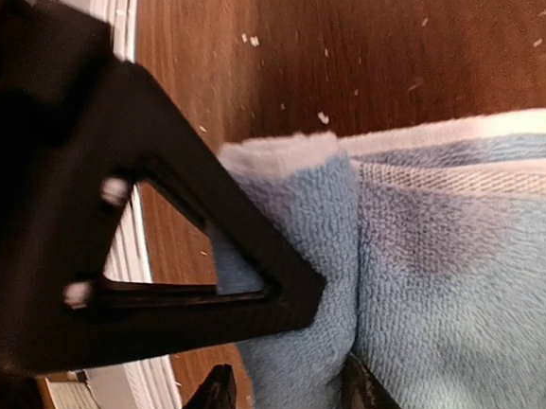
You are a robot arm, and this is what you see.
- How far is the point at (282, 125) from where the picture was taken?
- 120 mm
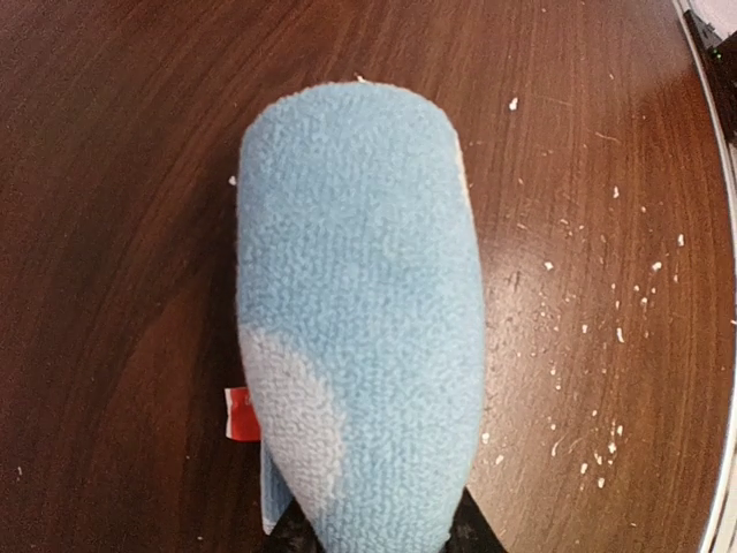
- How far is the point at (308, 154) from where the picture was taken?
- 67 mm
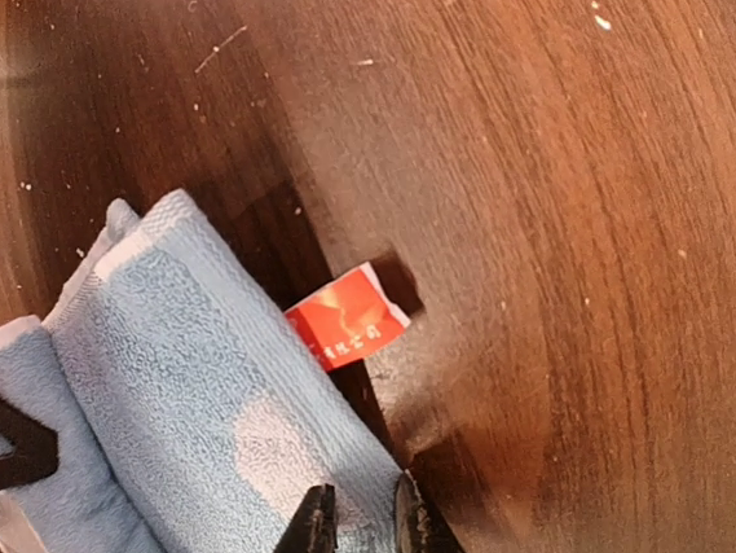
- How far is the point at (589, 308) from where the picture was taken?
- 72 mm
